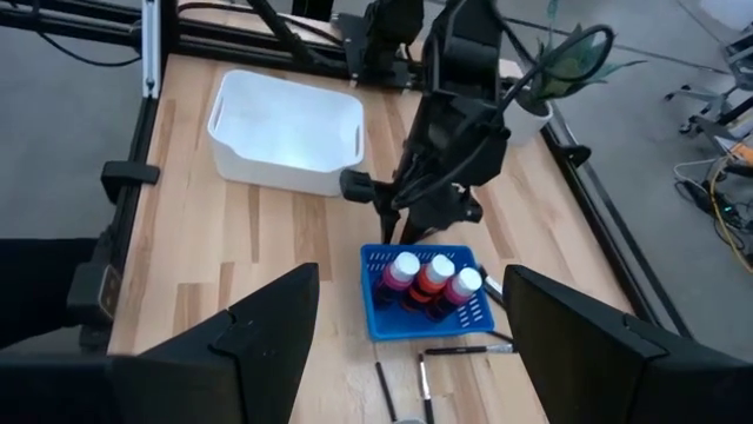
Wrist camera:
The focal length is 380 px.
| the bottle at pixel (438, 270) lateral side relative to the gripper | Right. |
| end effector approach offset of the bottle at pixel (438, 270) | 27.5 centimeters. |
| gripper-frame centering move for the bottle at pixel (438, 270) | 5.6 centimeters to the right, 14.8 centimeters down. |
